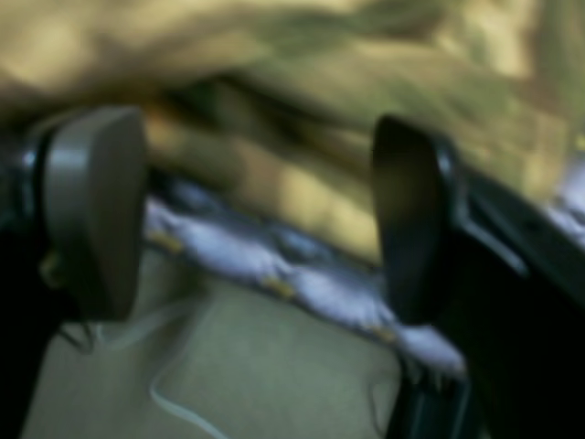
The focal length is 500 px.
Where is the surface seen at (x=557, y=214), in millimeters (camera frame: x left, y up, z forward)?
(-99, 2, 195)

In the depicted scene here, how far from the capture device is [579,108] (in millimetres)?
178

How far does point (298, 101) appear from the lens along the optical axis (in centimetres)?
13.8

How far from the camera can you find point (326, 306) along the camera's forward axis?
0.565 feet

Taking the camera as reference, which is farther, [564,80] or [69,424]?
[69,424]

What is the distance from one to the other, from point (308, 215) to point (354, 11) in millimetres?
64

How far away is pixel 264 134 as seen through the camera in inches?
5.77

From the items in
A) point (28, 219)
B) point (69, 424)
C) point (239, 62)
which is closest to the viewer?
point (28, 219)

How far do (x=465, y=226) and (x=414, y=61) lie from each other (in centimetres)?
7.7

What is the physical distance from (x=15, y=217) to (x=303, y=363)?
0.929m

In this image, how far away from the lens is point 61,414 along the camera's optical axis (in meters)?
0.828

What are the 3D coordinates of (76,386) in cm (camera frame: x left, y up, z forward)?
(36.5, -28.0, 83.7)

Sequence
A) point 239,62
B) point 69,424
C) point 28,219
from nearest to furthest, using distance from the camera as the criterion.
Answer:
1. point 28,219
2. point 239,62
3. point 69,424

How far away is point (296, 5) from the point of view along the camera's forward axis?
0.146 metres

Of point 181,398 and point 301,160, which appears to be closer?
point 301,160

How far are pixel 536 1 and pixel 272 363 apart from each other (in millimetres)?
843

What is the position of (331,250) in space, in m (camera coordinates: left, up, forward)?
(-0.012, -0.010, 0.167)

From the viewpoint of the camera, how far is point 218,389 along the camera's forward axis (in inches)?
35.74

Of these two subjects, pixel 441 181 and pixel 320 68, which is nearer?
pixel 441 181

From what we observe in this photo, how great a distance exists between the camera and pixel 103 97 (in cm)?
13.0

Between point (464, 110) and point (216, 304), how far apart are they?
0.825 meters

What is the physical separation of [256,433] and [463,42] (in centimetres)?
87.4

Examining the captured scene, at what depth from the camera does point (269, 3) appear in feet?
0.467
